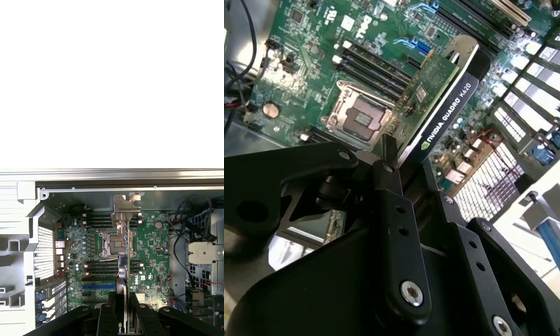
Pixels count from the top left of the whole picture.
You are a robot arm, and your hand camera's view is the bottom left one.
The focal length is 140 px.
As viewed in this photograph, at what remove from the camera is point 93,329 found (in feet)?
0.337

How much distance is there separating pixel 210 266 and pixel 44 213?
36.2 cm

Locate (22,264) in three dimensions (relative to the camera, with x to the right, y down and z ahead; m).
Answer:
(-0.258, 0.032, 0.395)

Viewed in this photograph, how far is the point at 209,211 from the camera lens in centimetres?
28.6

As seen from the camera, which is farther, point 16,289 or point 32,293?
point 16,289

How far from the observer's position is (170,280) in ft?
1.282

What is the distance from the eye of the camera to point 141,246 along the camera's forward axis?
1.248ft

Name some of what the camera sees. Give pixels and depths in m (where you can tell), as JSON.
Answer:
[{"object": "motherboard", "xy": [150, 248], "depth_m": 0.381}, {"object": "gpu", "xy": [123, 269]}]

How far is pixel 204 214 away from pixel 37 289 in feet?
1.298

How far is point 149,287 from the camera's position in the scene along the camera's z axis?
15.08 inches

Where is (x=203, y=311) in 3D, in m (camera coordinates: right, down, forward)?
(0.206, 0.131, 0.309)

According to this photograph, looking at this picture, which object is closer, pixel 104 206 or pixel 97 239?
pixel 104 206

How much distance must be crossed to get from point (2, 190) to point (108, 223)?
1.070ft

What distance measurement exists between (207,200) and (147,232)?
149 mm

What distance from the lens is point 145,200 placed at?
0.308m

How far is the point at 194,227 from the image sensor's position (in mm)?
350

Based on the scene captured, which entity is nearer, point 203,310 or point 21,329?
point 203,310

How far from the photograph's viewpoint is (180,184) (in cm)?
23.2
